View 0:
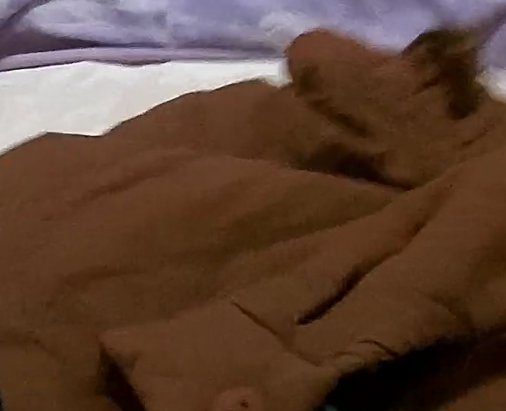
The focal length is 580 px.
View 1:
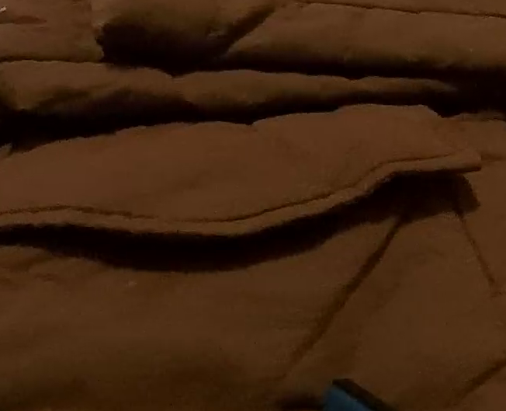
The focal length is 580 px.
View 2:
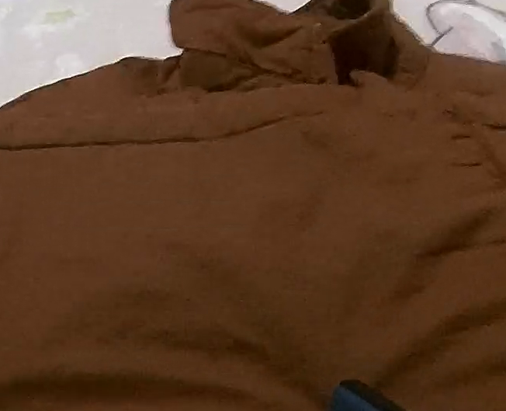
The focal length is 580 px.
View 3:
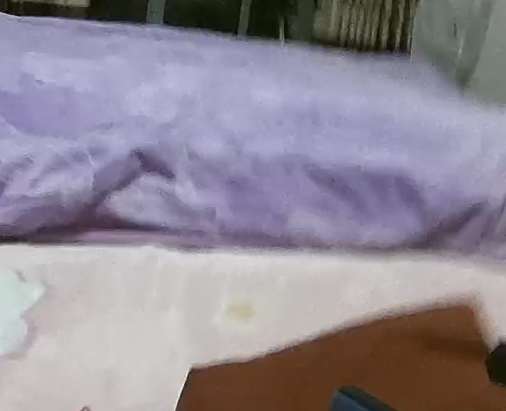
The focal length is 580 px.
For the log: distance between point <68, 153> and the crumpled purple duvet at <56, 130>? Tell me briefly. Somewhere around 8.8 cm.
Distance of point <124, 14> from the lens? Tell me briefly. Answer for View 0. Point <124, 14> sits about 36.5 cm away.
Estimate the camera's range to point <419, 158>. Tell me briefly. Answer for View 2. 20.4 cm, roughly.
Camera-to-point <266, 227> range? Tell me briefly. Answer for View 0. The depth is 19.0 cm.
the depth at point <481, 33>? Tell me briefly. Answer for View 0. Around 40.4 cm.
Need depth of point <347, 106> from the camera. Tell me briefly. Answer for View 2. Depth: 23.6 cm.
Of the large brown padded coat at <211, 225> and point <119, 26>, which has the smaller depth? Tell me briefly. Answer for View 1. Going with the large brown padded coat at <211, 225>.
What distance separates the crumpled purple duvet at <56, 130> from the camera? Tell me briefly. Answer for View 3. Maybe 64.1 cm.
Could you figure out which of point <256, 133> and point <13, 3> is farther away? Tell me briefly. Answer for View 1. Point <13, 3> is further away.
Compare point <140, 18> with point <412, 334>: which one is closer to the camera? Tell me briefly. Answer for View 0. Point <412, 334>, it seems.
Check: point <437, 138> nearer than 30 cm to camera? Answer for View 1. Yes
